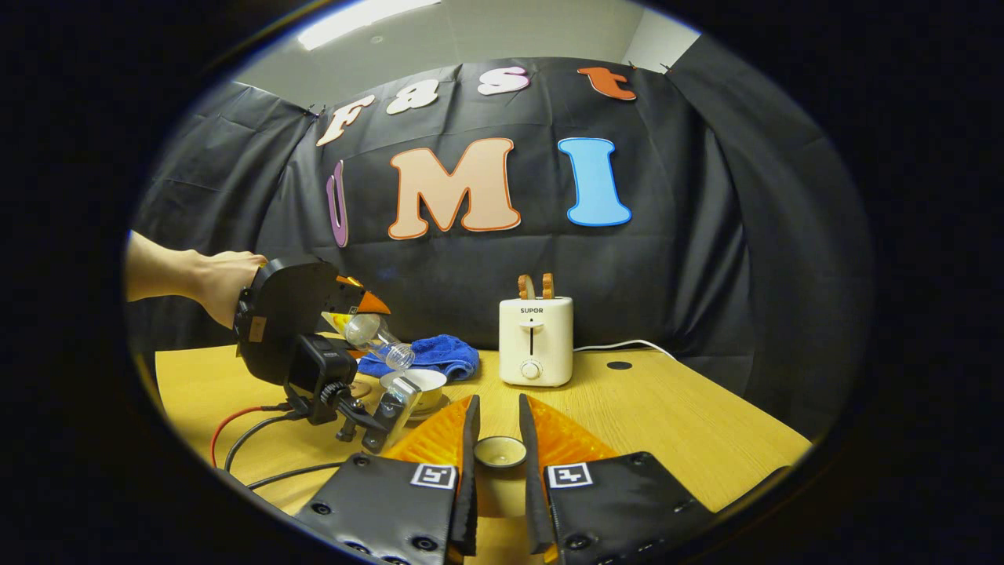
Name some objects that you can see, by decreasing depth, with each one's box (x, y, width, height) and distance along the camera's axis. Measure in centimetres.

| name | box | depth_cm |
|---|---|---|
| orange letter | [388, 138, 132, 101] | 61.2 |
| blue letter | [558, 138, 73, 89] | 56.3 |
| blue towel | [358, 334, 121, 47] | 46.7 |
| white toaster | [499, 286, 74, 101] | 39.3 |
| white bowl | [380, 369, 67, 44] | 29.0 |
| small round bowl | [474, 436, 53, 32] | 9.9 |

